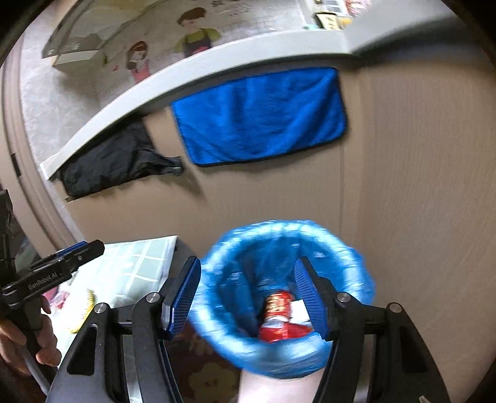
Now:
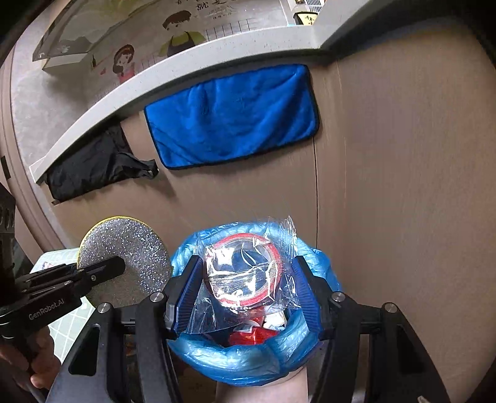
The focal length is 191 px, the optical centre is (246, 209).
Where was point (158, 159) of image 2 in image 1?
[186, 155]
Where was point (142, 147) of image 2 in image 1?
[167, 143]
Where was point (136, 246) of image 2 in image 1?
moved
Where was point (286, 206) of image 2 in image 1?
[313, 204]
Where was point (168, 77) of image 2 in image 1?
[197, 73]
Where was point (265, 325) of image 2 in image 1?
[292, 321]
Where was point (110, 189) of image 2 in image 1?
[130, 186]
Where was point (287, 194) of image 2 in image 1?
[314, 192]
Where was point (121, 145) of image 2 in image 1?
[144, 142]
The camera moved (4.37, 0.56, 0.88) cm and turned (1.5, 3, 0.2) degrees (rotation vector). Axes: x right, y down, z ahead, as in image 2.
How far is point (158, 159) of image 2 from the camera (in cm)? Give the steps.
Same point in image 1: (186, 155)
Lens distortion: too large to triangulate
Depth by eye ≈ 41.3 cm
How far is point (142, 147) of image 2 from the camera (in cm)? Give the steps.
Same point in image 1: (167, 143)
Lens distortion: too large to triangulate
Depth by eye ≈ 40.1 cm
